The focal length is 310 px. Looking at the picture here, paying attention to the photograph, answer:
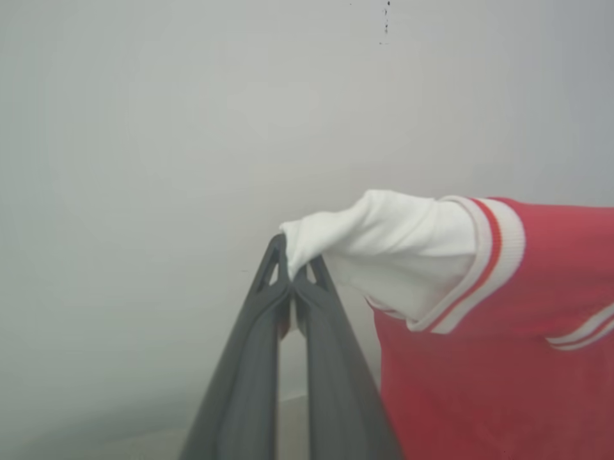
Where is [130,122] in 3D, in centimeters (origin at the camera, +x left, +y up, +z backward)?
(21.4, 13.1, -37.2)

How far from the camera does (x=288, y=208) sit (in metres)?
0.459

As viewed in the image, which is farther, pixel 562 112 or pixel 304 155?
pixel 562 112

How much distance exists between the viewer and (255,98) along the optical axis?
1.276 feet

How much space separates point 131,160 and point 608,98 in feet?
2.479

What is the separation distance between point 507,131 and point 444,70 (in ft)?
0.515

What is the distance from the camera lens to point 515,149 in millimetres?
502

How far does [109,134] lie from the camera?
373 millimetres

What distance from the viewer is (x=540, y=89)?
46.6cm

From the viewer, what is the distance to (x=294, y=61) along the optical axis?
0.378 meters

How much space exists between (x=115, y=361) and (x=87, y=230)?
0.208 meters

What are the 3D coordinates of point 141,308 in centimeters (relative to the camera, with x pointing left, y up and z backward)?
(23.8, -11.4, -44.9)

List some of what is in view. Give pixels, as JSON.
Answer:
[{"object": "garment", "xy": [398, 250]}]

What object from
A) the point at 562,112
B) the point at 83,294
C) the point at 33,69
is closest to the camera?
the point at 33,69

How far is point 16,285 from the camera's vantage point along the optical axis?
0.396 meters

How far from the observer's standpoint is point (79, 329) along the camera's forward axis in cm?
43.8

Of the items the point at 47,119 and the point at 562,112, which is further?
the point at 562,112

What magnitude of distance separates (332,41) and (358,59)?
0.132 feet
